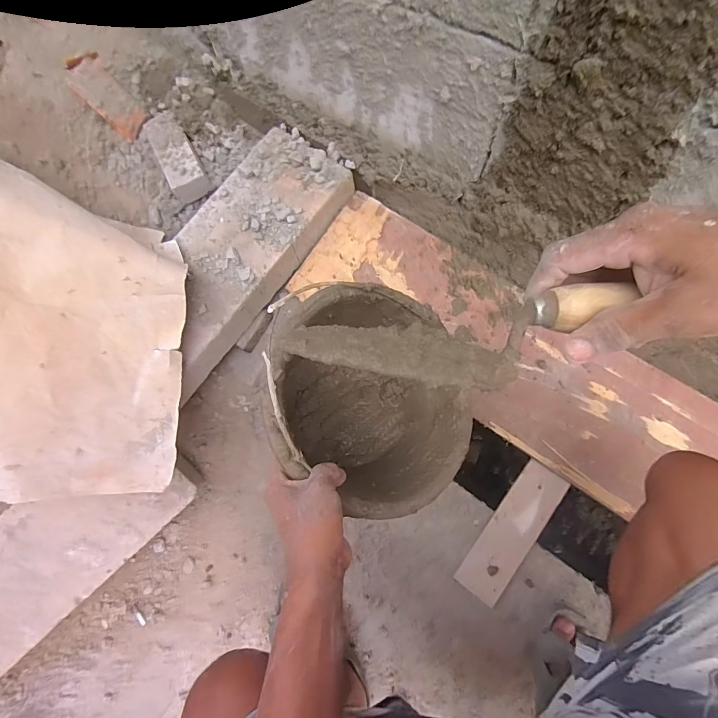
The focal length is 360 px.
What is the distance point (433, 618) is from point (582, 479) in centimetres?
35.0

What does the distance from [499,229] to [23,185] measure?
0.725 meters

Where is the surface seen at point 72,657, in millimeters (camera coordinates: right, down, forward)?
(-520, 541, 658)

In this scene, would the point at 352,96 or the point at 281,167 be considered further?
the point at 281,167

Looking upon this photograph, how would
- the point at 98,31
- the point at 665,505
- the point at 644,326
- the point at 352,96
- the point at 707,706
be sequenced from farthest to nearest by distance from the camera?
the point at 98,31 → the point at 352,96 → the point at 665,505 → the point at 707,706 → the point at 644,326

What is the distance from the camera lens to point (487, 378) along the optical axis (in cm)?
18.3

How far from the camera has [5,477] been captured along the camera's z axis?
1.565ft

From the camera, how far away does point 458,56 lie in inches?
17.71

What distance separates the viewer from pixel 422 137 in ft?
1.878

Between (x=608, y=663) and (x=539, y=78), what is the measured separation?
0.660 metres

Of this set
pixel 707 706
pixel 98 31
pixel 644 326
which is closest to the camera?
pixel 644 326

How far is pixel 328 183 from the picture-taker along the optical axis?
67.0 cm

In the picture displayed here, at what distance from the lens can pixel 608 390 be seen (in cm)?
62.7

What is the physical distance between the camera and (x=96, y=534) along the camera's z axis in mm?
630

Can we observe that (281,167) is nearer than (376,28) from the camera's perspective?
No

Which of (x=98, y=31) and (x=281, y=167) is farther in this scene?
(x=98, y=31)

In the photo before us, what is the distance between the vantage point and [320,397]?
19.99 inches

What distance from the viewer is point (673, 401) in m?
0.608

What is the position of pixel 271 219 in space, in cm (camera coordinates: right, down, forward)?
(-15.9, -25.3, 66.0)

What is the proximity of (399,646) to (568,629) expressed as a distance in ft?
0.916

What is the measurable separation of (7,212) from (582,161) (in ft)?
2.534

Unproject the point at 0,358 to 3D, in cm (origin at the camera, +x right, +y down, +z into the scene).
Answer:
(-47.5, 0.0, 48.1)

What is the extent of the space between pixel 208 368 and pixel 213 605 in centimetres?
44.9
